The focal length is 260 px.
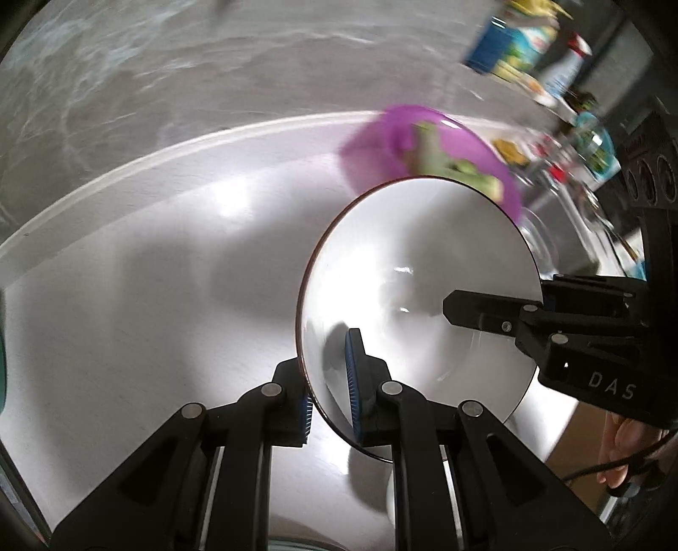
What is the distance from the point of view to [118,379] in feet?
0.489

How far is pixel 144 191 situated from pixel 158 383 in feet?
0.552

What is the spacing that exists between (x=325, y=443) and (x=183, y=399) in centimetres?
11.7

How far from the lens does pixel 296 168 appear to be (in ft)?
0.881

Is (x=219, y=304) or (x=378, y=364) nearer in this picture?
(x=378, y=364)

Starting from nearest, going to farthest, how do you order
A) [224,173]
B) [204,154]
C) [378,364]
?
1. [378,364]
2. [204,154]
3. [224,173]

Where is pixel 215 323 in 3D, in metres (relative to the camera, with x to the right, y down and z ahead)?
(-0.092, 0.039, 0.192)

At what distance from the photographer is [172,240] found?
0.206 meters

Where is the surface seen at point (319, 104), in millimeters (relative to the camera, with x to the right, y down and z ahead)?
(-12, -165, 216)

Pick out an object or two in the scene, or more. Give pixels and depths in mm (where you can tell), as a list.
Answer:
- white bowl (424,254)
- round white table (127,297): 176 mm
- clear glass vessel (538,242)

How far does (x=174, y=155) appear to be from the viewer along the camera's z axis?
178mm

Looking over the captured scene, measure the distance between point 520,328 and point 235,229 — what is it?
231mm

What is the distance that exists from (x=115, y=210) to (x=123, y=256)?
4.6 centimetres

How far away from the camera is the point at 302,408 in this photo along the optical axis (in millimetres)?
75

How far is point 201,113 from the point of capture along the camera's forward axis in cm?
16.4

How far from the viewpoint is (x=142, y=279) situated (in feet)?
0.610

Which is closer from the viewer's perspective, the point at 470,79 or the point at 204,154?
the point at 204,154

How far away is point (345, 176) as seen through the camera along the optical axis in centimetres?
28.4
